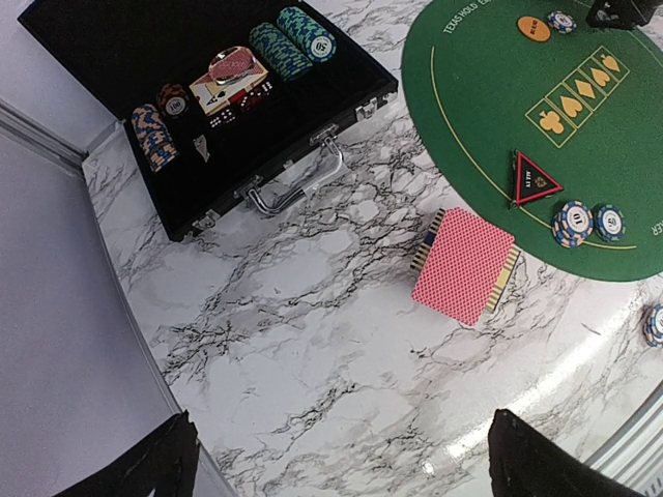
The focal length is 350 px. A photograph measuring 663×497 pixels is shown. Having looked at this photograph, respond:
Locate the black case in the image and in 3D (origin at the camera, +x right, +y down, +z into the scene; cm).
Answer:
(125, 42), at (-24.3, -24.3, 29.9)

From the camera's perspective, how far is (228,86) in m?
0.377

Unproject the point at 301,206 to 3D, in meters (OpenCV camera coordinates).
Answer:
(-0.038, -0.051, 0.362)

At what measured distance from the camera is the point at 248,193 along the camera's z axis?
351 millimetres

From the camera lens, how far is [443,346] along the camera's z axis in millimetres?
315

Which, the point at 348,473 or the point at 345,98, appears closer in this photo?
the point at 348,473

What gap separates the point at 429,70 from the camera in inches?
14.64

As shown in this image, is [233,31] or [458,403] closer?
[458,403]

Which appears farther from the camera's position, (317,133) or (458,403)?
(317,133)

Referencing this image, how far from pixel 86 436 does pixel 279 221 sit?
0.303m

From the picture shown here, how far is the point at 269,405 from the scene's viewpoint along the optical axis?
1.078ft

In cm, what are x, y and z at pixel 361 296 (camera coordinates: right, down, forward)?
(2.2, 4.0, 33.6)

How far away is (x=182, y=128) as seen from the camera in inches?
15.38

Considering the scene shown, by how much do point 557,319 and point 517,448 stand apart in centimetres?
28.7

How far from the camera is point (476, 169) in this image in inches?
13.42

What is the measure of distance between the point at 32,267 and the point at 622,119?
73.5 centimetres

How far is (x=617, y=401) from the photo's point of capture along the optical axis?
0.270 meters

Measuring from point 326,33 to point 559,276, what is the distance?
0.382m
